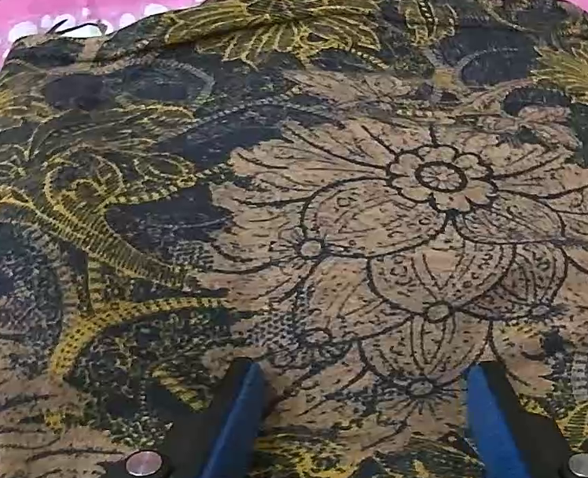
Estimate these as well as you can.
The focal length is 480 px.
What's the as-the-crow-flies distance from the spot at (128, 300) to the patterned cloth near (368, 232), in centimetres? 7.2cm
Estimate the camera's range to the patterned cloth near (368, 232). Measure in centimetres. 14.2cm
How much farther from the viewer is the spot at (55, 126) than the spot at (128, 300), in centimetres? 4.7cm
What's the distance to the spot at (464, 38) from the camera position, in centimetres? 22.6cm
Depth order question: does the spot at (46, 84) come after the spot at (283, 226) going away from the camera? yep
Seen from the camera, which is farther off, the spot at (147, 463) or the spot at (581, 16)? the spot at (581, 16)
